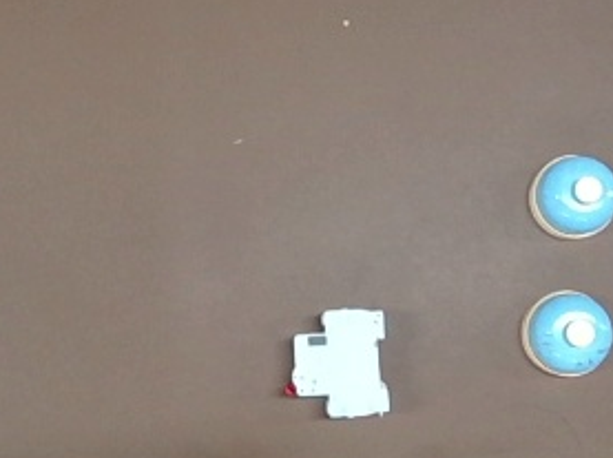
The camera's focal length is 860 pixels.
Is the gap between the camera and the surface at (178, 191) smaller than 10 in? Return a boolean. false
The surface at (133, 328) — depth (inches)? Depth: 25.9 in.
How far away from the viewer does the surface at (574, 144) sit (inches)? 26.4 in, roughly.
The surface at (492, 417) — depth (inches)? 25.5 in from the camera.
